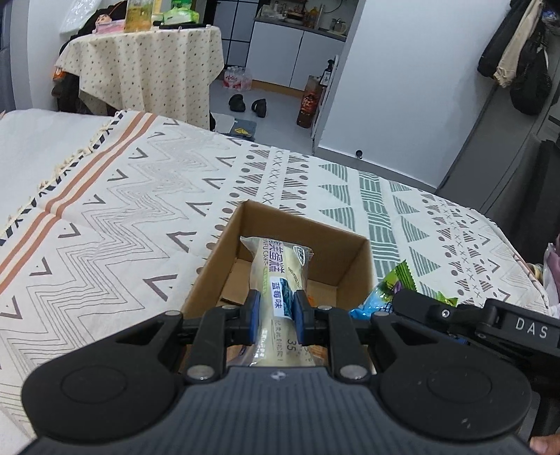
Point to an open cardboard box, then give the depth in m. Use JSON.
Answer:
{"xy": [353, 266], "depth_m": 0.298}

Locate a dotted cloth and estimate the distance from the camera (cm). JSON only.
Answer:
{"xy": [147, 67], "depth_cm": 56.5}

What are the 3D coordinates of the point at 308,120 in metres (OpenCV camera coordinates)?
(0.233, -0.824, 1.774)

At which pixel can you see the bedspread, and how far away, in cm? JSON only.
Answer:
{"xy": [105, 217], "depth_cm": 35.3}

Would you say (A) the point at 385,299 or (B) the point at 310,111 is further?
(B) the point at 310,111

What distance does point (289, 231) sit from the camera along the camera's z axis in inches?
11.78

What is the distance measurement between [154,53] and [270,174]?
1.658 ft

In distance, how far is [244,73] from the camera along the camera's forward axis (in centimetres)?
209.6

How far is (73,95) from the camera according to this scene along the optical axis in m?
0.81

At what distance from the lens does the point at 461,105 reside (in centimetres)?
112.6

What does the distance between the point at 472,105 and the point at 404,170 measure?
66.9cm

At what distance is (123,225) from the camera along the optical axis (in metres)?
0.35

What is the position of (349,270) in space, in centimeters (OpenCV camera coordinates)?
(8.9, 4.6, 30.9)

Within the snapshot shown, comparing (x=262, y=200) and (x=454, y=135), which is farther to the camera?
(x=454, y=135)

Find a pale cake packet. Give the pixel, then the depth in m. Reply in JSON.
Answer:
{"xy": [280, 276], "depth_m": 0.143}

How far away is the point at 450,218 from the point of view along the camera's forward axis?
0.55m

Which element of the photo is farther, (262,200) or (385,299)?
(262,200)

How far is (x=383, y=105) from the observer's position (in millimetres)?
1267

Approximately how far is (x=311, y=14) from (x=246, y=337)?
3104mm

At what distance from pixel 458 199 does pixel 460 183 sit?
0.336 ft

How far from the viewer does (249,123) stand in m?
1.69
